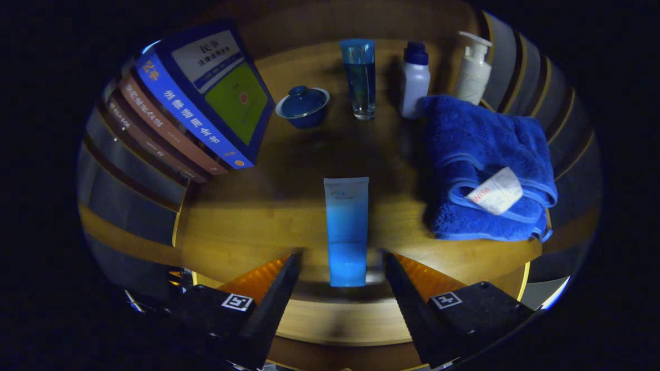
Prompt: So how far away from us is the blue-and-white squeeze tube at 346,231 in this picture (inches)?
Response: 6.4 inches

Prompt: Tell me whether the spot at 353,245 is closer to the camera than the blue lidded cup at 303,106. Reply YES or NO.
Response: YES

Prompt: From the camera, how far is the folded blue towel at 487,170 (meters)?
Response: 0.102 meters

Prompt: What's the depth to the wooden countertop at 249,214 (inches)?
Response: 8.2 inches

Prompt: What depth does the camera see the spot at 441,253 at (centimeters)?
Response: 14.4 centimeters

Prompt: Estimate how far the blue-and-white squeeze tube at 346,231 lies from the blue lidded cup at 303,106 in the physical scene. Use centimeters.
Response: 17.6 centimeters

